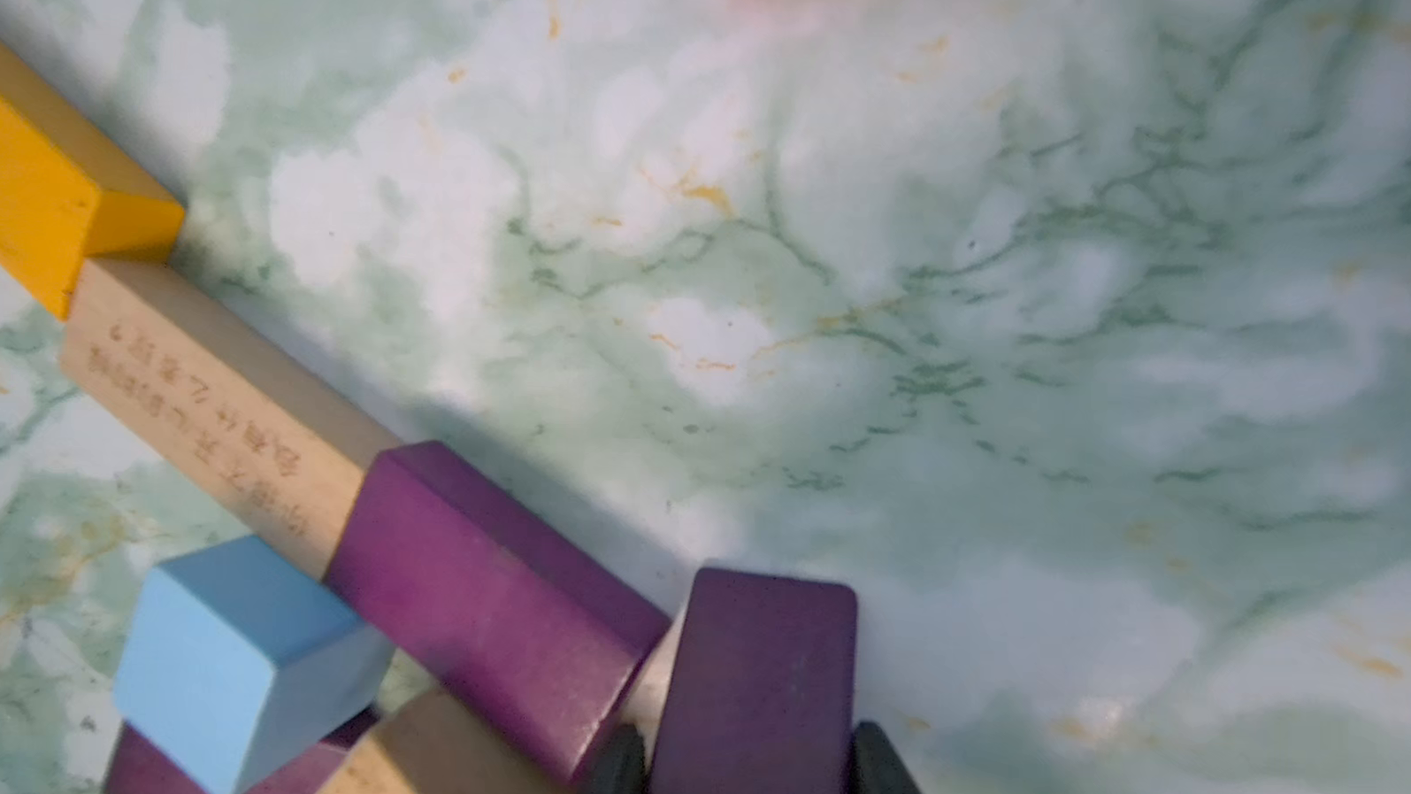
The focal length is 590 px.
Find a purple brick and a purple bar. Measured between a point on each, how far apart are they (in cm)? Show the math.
Purple brick: at (753, 743), depth ≈ 8.8 cm
Purple bar: at (145, 782), depth ≈ 11.9 cm
Gap in the image plane ≈ 12.3 cm
Depth gap = 11.9 − 8.8 = 3.1 cm
Distance = √(gap in the image plane² + depth gap²) = √(12.3² + 3.1²) = 12.7 cm
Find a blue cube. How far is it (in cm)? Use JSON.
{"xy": [251, 661], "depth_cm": 9.9}
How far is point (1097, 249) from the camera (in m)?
0.092
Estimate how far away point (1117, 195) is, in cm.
9.1
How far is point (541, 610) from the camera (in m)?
0.102
